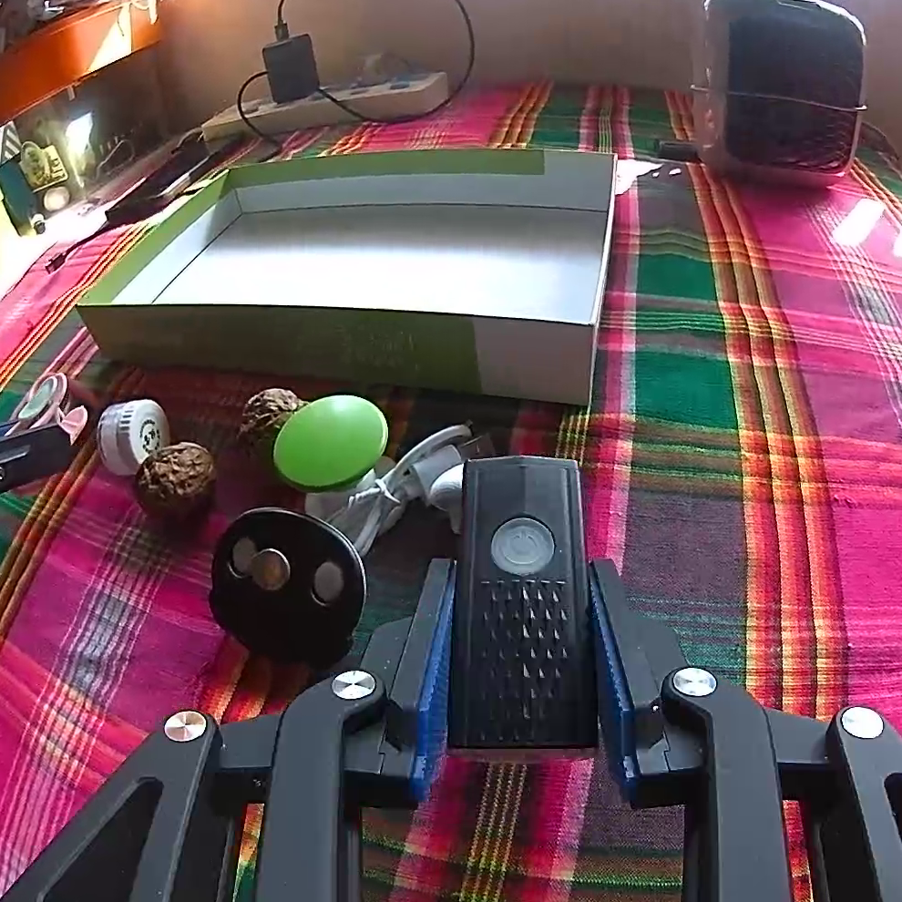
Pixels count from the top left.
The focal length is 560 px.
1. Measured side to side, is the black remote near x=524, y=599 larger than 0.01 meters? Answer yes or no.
Yes
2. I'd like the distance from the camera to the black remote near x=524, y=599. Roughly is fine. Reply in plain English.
From the viewpoint of this photo, the black remote near x=524, y=599 is 0.10 meters away.
